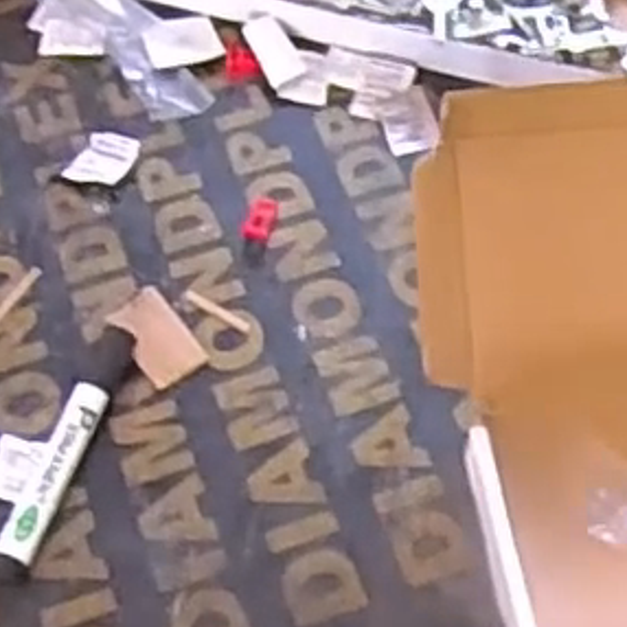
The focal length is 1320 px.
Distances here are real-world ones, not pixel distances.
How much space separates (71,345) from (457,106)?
0.755ft

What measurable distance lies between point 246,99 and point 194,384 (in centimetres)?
18.7

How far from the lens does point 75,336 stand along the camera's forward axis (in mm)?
673

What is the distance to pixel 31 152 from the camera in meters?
0.74

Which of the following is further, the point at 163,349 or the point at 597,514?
the point at 163,349

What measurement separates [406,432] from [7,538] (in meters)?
0.19

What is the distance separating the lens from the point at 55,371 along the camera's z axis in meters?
0.67

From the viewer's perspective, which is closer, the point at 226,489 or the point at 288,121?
the point at 226,489

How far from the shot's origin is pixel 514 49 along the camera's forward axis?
75.8 cm

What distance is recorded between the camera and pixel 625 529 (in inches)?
23.66

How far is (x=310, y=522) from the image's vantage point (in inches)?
24.35

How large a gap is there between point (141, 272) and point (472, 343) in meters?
0.18

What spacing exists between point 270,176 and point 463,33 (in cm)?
14.5

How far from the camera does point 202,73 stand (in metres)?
0.76

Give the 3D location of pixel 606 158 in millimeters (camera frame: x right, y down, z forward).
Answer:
(142, -75, 637)

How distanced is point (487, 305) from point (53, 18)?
340 mm

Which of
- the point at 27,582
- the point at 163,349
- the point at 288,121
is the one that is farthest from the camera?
the point at 288,121

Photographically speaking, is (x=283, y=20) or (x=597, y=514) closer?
(x=597, y=514)

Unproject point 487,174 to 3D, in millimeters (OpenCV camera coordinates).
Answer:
(83, -66, 622)

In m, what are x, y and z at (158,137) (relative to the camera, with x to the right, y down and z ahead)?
(-0.088, -0.100, 0.741)

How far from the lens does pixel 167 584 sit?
605 millimetres

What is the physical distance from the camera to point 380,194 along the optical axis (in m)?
0.72

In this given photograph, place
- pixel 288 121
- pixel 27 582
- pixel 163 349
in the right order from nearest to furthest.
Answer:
pixel 27 582
pixel 163 349
pixel 288 121
